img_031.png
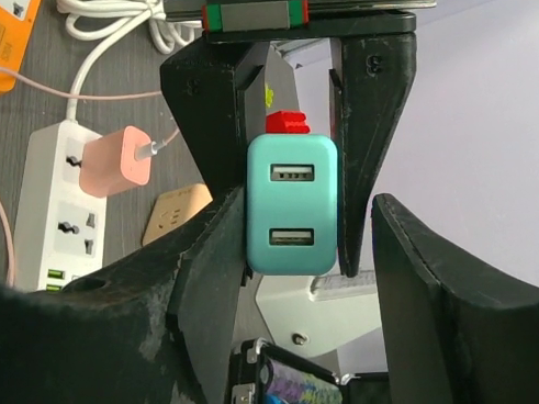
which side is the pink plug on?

Left

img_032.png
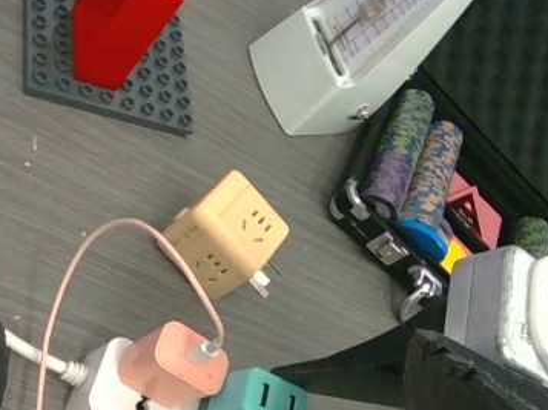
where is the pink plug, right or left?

Left

